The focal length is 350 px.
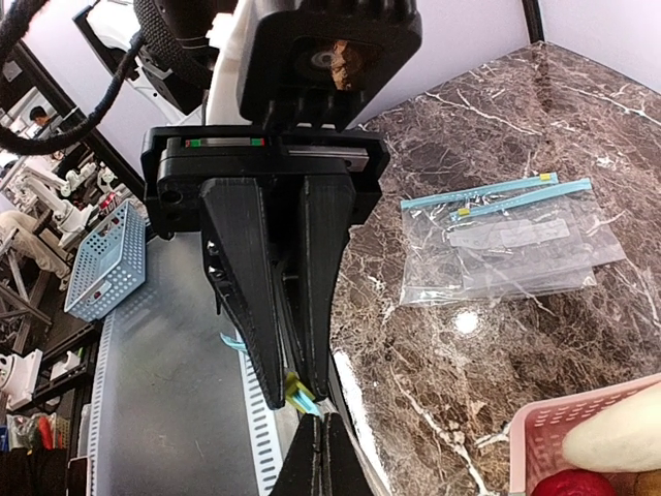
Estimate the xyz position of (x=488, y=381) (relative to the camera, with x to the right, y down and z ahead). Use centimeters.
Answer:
(16.5, 13.1, 30.6)

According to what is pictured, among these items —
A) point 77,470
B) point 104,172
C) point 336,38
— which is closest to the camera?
point 336,38

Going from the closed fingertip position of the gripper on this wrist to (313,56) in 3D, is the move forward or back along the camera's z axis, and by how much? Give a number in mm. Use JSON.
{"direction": "back", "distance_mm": 24}

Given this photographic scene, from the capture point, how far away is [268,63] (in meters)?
0.070

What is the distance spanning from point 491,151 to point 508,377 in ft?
1.140

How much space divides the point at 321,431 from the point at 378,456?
279mm

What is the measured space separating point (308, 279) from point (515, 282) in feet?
1.056

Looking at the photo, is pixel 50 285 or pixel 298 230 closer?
pixel 298 230

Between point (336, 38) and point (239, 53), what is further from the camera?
point (239, 53)

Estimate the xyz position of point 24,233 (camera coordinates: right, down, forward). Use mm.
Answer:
(-2740, -148, 2476)

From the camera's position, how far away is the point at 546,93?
1.682 feet

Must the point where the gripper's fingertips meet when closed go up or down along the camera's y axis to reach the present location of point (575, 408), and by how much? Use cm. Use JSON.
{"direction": "down", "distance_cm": 7.1}

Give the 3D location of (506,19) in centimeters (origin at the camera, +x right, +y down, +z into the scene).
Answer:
(44.1, -54.5, 63.8)

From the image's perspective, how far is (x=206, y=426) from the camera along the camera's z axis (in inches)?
16.26

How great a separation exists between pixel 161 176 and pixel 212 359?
429 mm

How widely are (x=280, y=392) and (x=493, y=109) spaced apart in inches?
24.53

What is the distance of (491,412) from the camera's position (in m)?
0.286

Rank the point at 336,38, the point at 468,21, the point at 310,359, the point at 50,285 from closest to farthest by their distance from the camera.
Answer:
the point at 336,38 < the point at 310,359 < the point at 468,21 < the point at 50,285

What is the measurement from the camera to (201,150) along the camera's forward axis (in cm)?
11.8

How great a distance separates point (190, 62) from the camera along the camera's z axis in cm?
15.4

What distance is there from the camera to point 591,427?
0.575 ft

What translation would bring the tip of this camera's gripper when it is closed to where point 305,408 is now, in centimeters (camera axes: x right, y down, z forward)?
(-0.5, 0.0, 1.5)

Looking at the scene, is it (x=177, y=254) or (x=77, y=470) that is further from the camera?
(x=177, y=254)

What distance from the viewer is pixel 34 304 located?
2732 mm

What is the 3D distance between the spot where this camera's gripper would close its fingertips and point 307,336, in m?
0.032

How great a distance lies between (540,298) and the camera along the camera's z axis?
1.079ft

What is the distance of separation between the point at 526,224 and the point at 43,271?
4098mm
